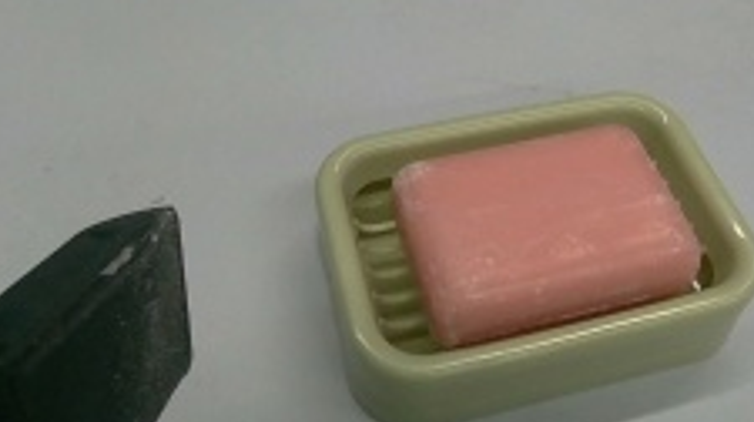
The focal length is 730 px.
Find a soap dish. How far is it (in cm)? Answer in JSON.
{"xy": [427, 386], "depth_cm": 18.8}
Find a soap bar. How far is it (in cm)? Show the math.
Pixel: (547, 229)
Edge pixels: (415, 261), (672, 198)
Apparent span = sqrt((672 - 415)^2 + (261 - 198)^2) = 265 px
Real span: about 7.4 cm
Distance from the camera = focal length * real span / apparent span = 730 * 7.4 / 265 = 20.4 cm
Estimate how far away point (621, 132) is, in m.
0.22
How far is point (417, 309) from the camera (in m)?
0.21
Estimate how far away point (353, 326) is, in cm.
19.3
